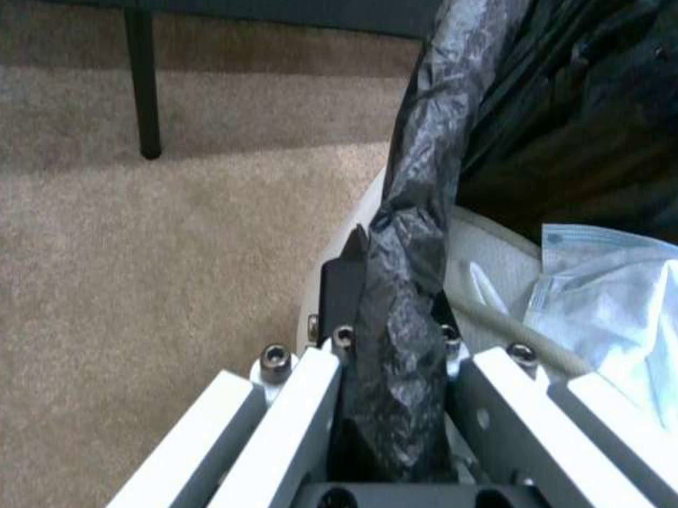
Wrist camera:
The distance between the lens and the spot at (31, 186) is 40.3 cm.
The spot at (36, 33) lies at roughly 47.1 cm from the camera.
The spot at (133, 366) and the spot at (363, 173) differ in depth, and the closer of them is the spot at (133, 366).
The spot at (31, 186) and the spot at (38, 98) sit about 10.0 cm from each other.
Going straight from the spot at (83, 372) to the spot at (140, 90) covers 23.7 cm.
